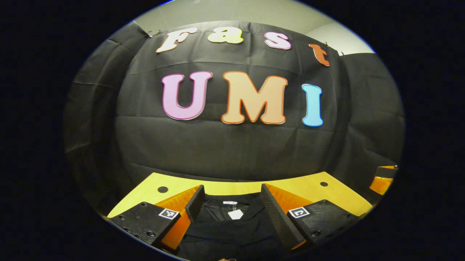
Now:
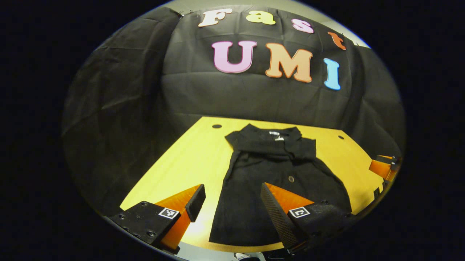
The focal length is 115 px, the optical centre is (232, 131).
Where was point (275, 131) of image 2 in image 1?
[231, 199]
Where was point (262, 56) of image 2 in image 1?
[218, 93]
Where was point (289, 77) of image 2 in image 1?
[254, 121]
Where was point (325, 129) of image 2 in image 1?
[303, 178]
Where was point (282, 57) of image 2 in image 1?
[245, 92]
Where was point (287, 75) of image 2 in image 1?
[252, 119]
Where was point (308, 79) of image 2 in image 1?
[281, 120]
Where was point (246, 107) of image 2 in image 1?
[200, 163]
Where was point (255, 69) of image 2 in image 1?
[210, 113]
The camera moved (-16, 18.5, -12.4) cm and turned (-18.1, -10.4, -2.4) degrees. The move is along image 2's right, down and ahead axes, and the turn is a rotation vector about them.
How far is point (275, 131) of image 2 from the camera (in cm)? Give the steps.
Match in image 1: (231, 199)
Lens distortion: too large to triangulate
Depth by eye: about 55.4 cm
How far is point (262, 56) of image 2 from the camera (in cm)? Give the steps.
Match in image 1: (218, 93)
Lens distortion: too large to triangulate
Depth by eye: about 56.9 cm
